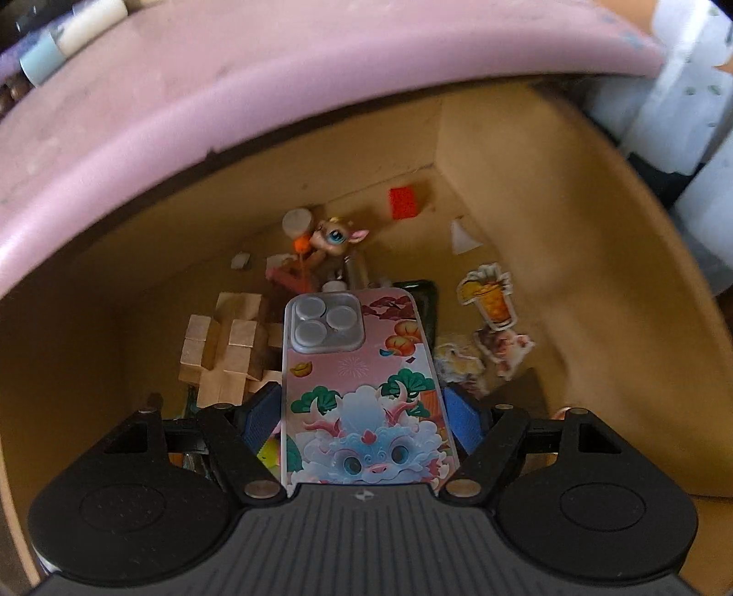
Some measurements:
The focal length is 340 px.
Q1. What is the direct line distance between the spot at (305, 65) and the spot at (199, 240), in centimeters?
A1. 22.4

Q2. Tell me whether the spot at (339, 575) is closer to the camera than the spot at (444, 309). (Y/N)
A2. Y

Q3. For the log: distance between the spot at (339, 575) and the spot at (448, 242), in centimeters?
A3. 25.9

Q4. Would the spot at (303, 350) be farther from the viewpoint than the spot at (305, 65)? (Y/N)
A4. Y

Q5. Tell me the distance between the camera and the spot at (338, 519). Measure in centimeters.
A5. 5.1

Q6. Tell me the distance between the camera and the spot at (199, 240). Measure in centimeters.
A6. 26.1

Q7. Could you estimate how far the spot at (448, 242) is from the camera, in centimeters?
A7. 27.0

